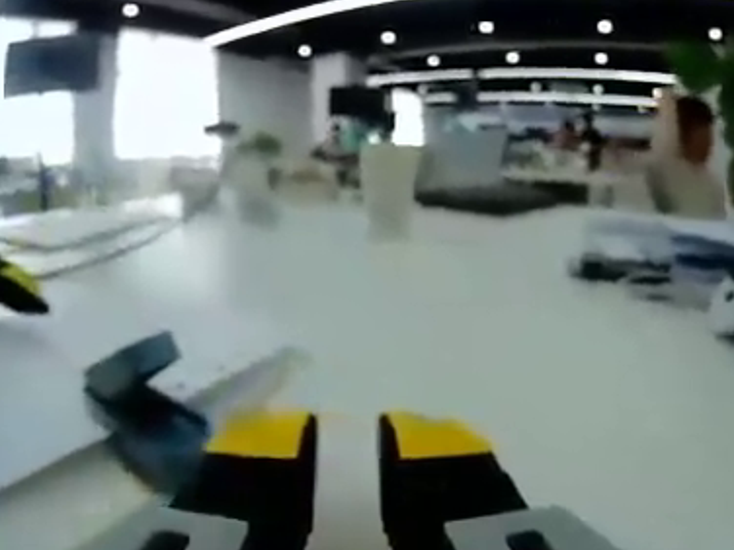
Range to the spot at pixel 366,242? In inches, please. 21.0 in
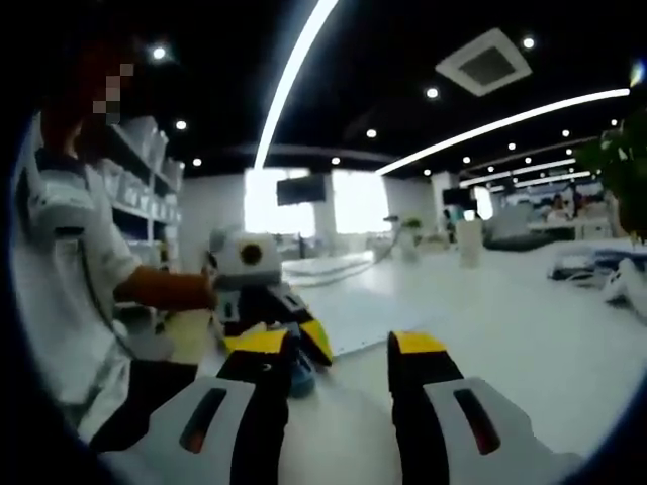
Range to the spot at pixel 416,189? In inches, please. 227.8 in
